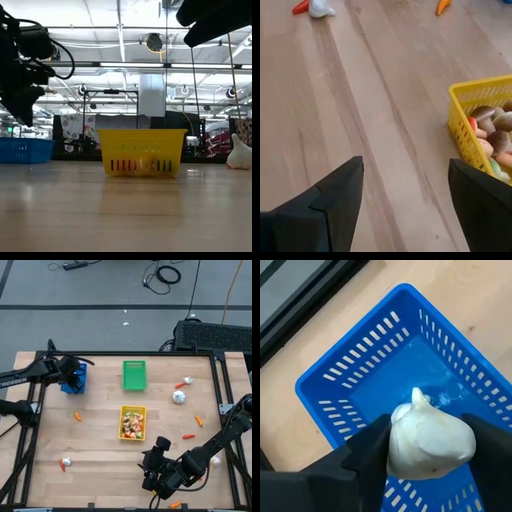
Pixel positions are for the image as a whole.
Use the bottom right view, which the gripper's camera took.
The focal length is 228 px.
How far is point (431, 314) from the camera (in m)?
0.151
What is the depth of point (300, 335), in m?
0.238
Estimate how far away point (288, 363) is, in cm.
23.8
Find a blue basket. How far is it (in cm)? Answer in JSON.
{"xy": [389, 365], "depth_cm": 21.0}
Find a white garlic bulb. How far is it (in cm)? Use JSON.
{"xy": [427, 438], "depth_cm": 8.1}
